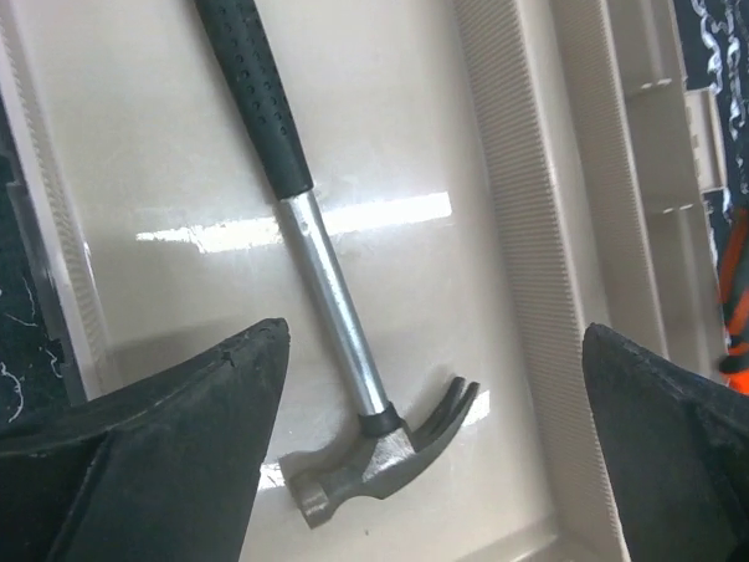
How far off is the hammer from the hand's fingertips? The hammer is 7.8 centimetres away.
